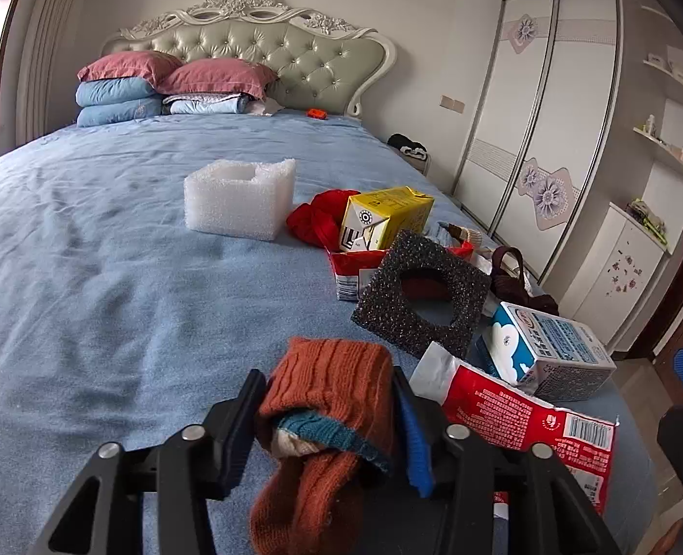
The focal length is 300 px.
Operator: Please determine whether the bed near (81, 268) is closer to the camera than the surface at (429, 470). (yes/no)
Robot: No.
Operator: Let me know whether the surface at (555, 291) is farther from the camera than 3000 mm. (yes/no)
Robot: No.
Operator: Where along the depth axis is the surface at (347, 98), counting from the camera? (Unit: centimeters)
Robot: 172.2
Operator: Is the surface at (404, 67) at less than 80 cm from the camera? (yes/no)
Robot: No.
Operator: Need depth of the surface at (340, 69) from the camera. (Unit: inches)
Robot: 63.4
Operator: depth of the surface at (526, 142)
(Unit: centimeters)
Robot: 144.2
